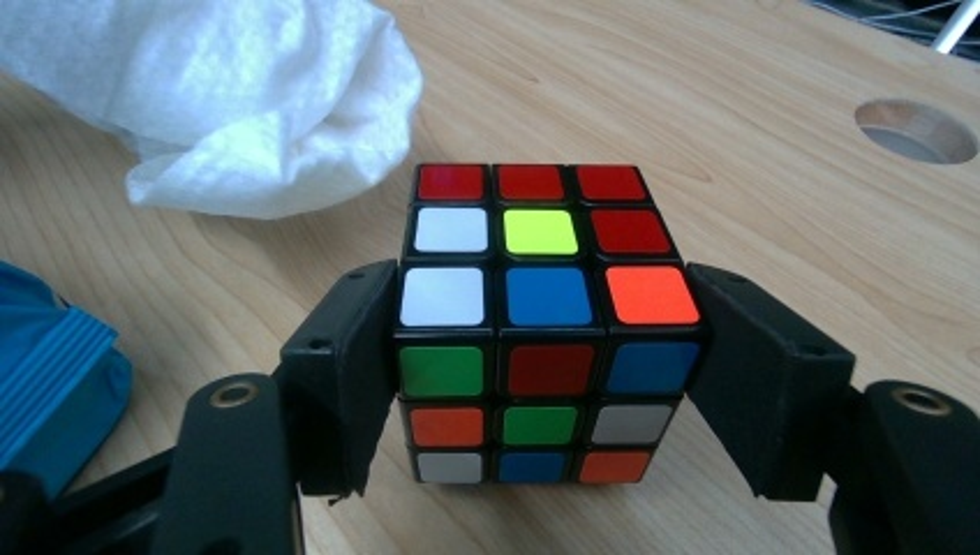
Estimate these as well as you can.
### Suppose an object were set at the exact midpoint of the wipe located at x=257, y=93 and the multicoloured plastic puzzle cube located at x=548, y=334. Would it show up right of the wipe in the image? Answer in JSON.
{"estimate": "yes"}

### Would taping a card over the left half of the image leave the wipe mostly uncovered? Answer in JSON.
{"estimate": "no"}

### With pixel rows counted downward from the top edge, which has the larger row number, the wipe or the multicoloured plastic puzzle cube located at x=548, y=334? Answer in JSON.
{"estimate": "the multicoloured plastic puzzle cube"}

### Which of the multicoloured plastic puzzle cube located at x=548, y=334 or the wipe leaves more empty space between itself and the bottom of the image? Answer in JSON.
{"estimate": "the wipe"}

